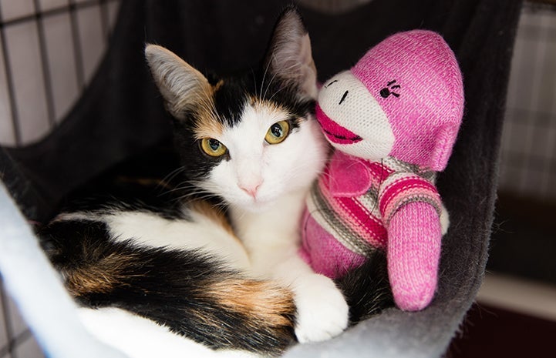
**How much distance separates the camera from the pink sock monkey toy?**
63.0 cm

